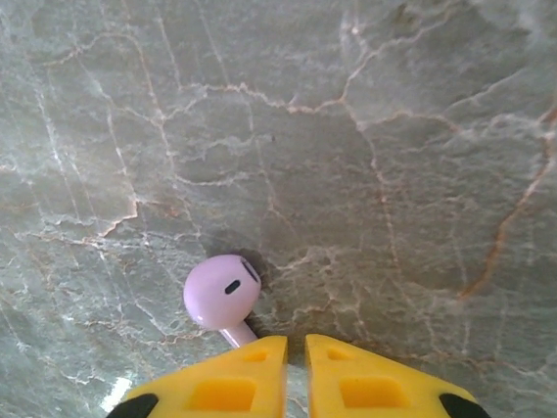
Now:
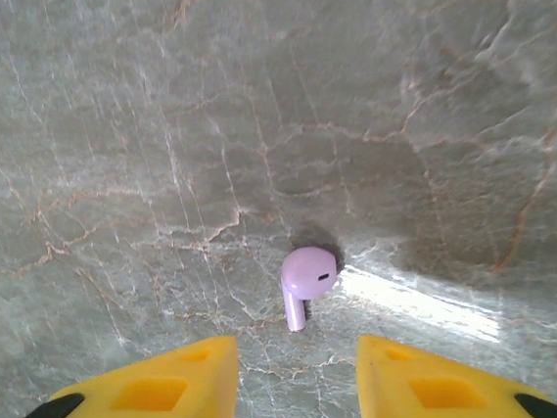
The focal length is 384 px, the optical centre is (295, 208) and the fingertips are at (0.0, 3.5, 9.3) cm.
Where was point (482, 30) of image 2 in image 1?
out of view
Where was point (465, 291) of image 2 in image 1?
[420, 322]
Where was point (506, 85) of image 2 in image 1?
[494, 33]
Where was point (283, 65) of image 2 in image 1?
out of view
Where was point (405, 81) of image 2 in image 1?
[347, 23]
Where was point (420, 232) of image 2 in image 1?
[364, 242]
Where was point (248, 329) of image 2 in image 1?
[158, 345]
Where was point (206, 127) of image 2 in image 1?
[85, 85]
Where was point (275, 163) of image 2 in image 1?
[175, 139]
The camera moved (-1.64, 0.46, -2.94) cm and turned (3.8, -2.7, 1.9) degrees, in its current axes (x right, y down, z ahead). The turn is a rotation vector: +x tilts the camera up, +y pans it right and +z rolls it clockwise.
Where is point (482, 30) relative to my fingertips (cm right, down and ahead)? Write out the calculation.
In image 1: out of view, so can't triangulate
Depth by eye ≈ 8.3 cm
Right of the camera = (x - centre x) * depth / focal length = (482 - 295) * 8.3 / 384 = 4.0 cm
Down from the camera = (y - centre y) * depth / focal length = (30 - 208) * 8.3 / 384 = -3.8 cm
From the fingertips = (right, down, depth) - fingertips = (4.0, -3.8, 8.3) - (0.0, 3.5, 9.3) = (4.0, -7.3, -1.0) cm
Would closing now pinch that exact spot? no
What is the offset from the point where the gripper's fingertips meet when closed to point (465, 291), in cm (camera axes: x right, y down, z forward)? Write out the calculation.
In image 1: (420, 322)
Lens distortion: small
Corrected for the turn = (420, 322) rotated by (-3.8, 2.7, -1.9) degrees = (448, 348)
Shift in y = 348 - 291 = 57 px
Pixels from centre = 348 - 208 = 140 px
Depth = (focal length * move down - pixels from centre * move ahead) / shift = (384 * 0.46 - 140 * (-2.94)) / 57 = (176.64 - (-411.6)) / 57 = 588.24 / 57 = 10.3 cm
Right of the camera = (x - centre x) * depth / focal length = (465 - 295) * 10.3 / 384 = 4.6 cm
Down from the camera = (y - centre y) * depth / focal length = (291 - 208) * 10.3 / 384 = 2.2 cm
From the fingertips = (right, down, depth) - fingertips = (4.6, 2.2, 10.3) - (0.0, 3.5, 9.3) = (4.6, -1.3, 1.0) cm
Would closing now pinch that exact spot? maybe
